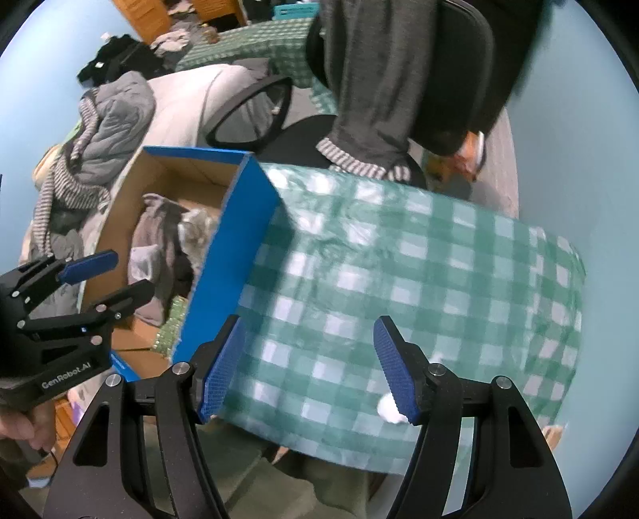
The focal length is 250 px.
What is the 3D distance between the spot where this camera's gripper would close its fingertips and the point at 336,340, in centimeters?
17.5

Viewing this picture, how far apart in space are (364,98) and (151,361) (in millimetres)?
676

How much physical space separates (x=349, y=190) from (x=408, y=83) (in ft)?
0.990

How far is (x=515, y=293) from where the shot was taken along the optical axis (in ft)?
0.820

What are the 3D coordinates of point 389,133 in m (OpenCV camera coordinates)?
(0.186, -0.292, 0.502)

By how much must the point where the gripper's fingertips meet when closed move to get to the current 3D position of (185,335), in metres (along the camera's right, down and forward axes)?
(-0.125, 0.040, 0.087)

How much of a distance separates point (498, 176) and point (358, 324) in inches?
33.82

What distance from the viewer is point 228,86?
885mm

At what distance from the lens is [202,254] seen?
0.266 metres

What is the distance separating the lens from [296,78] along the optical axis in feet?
4.098

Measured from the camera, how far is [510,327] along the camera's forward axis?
24.2cm

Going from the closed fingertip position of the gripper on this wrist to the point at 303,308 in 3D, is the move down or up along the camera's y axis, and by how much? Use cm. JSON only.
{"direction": "down", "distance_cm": 2.6}

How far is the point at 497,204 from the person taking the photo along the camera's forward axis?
0.560 metres

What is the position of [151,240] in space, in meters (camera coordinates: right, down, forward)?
(-0.246, -0.029, 0.327)

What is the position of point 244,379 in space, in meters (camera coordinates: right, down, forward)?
(-0.088, 0.163, 0.297)

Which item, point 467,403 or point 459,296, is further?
point 459,296

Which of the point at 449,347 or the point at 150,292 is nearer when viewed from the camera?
the point at 150,292

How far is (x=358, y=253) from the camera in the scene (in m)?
0.308

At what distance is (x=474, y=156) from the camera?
25.39 inches

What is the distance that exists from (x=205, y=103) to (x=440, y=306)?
110.3cm

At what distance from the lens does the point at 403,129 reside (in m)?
0.465

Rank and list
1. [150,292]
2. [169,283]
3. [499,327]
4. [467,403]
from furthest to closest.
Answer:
1. [169,283]
2. [499,327]
3. [150,292]
4. [467,403]

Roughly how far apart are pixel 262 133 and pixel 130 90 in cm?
81.6

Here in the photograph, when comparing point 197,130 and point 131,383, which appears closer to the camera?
point 131,383

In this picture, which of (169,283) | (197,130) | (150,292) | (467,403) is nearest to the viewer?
(467,403)

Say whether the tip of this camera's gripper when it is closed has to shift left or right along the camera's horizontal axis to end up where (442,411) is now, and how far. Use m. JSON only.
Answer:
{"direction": "right", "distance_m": 0.038}

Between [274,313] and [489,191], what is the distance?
71.2 centimetres
